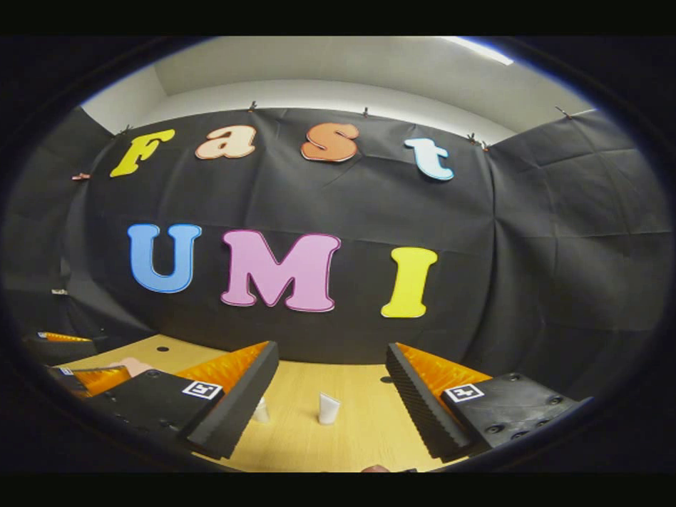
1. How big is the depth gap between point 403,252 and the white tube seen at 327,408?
30.4 centimetres
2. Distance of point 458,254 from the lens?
66.7 centimetres
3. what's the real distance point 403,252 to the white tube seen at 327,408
53.9 centimetres
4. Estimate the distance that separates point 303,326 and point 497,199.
93.0 centimetres
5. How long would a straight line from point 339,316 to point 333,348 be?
13.9 centimetres
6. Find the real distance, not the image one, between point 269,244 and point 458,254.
62.5 centimetres
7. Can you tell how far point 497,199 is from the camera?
65.8 centimetres
